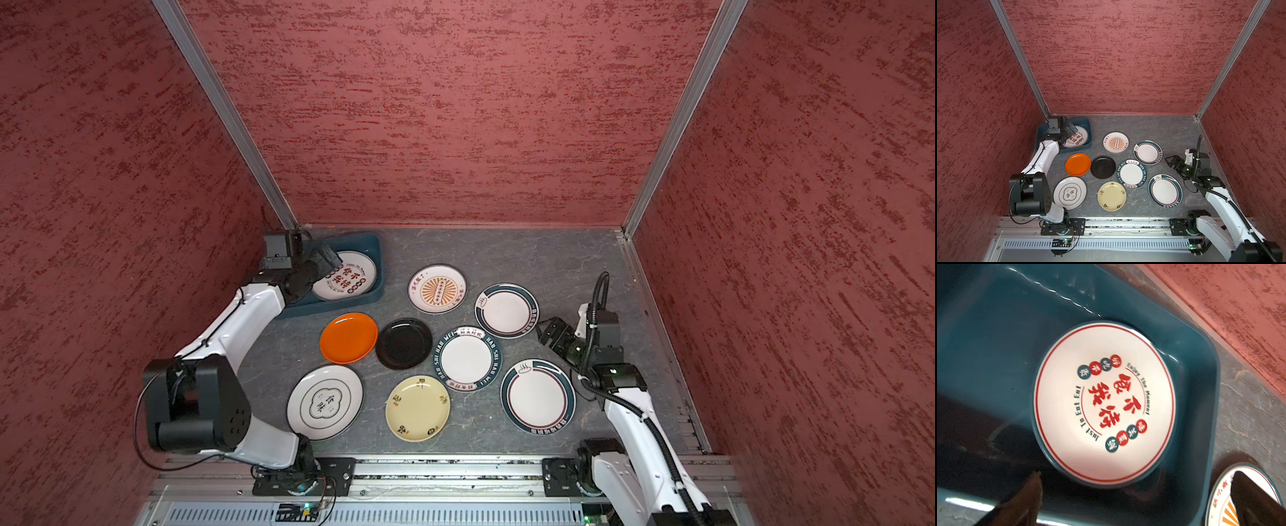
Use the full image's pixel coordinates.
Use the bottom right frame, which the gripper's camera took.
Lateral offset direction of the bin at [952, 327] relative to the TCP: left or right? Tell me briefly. For the bin at [952, 327], it's left.
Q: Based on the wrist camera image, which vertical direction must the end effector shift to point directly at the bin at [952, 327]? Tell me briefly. Up, in the image.
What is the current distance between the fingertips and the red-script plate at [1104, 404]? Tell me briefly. Looks like 174 millimeters.
